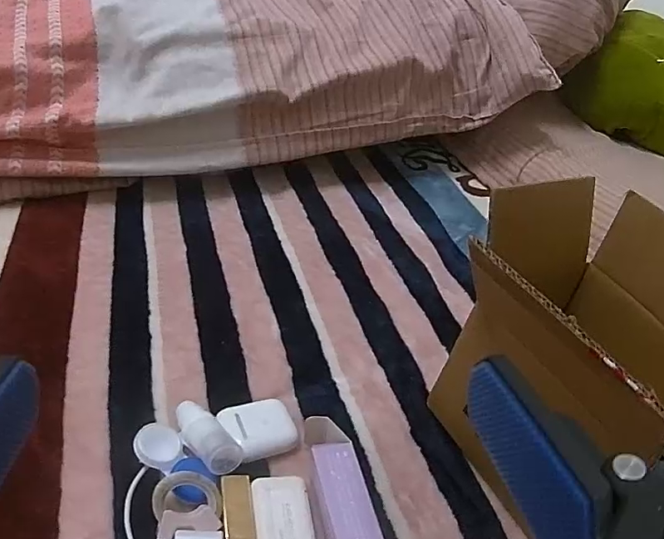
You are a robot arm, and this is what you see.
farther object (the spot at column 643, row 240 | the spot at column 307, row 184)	the spot at column 307, row 184
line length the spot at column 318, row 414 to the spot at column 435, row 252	252 millimetres
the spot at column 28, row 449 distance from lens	268 millimetres
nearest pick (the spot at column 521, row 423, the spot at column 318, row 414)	the spot at column 521, row 423
